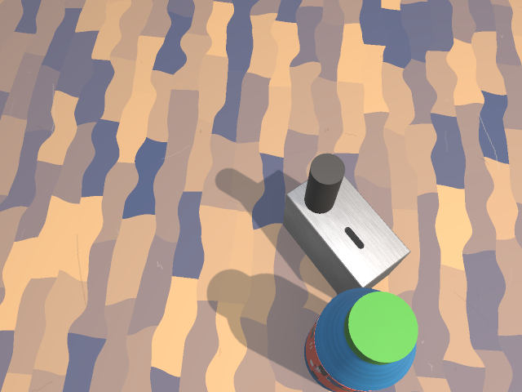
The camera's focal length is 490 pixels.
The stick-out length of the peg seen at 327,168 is 4.4 centimeters.
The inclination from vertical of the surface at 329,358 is 26°.
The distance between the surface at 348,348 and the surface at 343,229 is 8.9 centimeters.
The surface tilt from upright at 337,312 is 26°.
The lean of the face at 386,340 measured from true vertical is 90°.
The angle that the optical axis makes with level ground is 67°.
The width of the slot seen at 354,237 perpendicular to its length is 0.4 centimeters.
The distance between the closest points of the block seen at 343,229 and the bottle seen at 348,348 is 0.6 centimeters.
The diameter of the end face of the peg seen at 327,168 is 1.9 centimeters.
